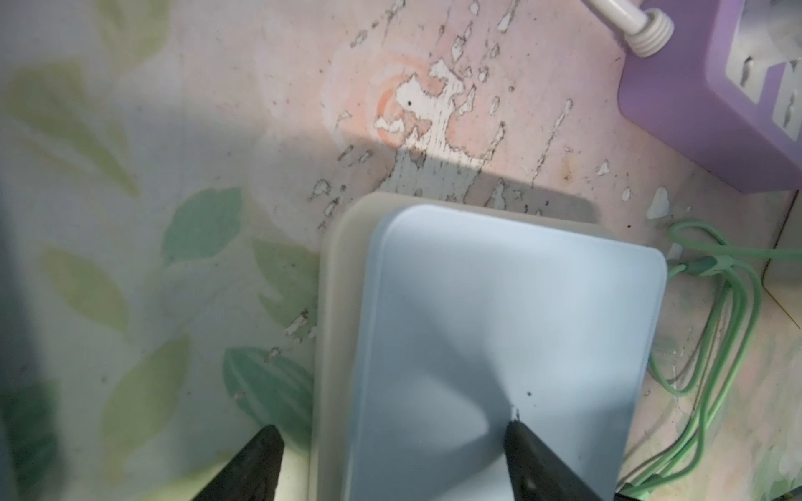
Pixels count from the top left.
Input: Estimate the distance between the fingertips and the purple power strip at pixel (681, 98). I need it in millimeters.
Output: ~173 mm
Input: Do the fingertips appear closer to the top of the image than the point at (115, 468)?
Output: yes
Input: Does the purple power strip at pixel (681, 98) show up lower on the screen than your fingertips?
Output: no
